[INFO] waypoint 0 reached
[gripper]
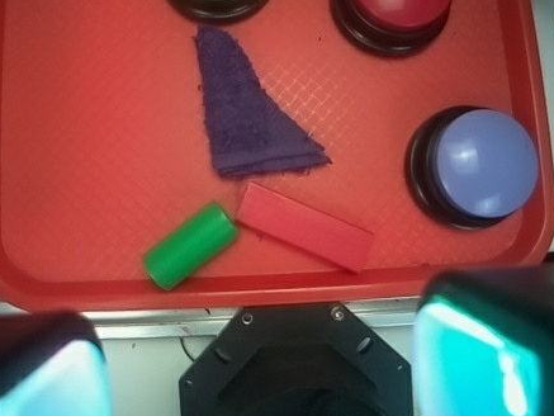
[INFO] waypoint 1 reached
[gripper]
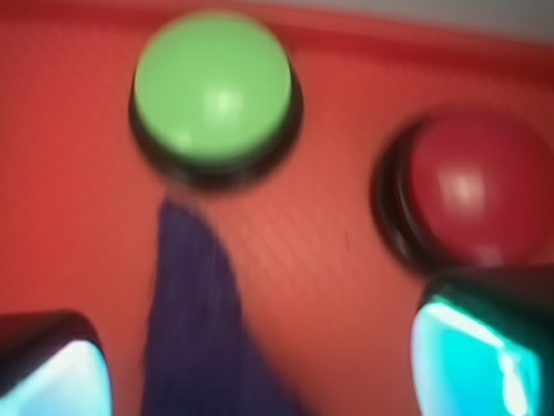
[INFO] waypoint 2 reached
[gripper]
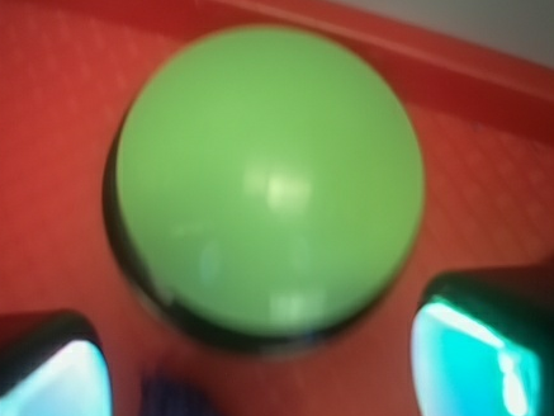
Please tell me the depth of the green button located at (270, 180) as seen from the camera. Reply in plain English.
I'd say 89 millimeters.
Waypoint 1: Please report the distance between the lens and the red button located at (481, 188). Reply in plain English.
About 170 millimeters.
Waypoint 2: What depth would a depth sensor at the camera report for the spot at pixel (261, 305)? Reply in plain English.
It's about 87 millimeters away.
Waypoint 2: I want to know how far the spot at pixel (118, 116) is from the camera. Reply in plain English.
It's 126 millimeters away.
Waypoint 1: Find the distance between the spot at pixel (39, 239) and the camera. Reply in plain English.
That's 196 millimeters.
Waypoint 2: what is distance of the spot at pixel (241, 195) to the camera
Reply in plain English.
About 88 millimeters from the camera.
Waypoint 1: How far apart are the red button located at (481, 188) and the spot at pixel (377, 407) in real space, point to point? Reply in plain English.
Just about 104 millimeters.
